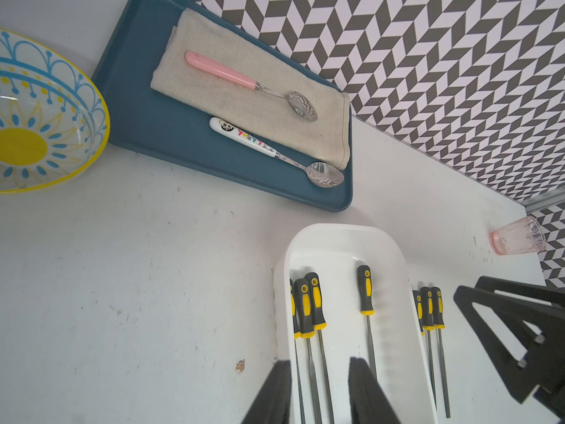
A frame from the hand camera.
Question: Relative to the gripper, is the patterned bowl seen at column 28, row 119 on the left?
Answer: yes

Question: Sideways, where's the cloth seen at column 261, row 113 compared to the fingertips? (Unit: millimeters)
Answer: left: 59

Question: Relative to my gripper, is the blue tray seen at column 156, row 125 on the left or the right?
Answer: left

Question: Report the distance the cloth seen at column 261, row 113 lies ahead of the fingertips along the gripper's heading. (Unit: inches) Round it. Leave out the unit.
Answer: 12

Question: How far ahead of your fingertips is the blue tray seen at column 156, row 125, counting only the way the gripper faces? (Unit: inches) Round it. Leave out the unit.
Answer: 9

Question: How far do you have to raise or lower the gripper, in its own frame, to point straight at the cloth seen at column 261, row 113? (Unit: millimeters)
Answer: up: 67

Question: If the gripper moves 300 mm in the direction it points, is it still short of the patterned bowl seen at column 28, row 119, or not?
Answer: no

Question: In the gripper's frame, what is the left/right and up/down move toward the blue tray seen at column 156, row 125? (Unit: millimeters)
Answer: left: 171, up: 60

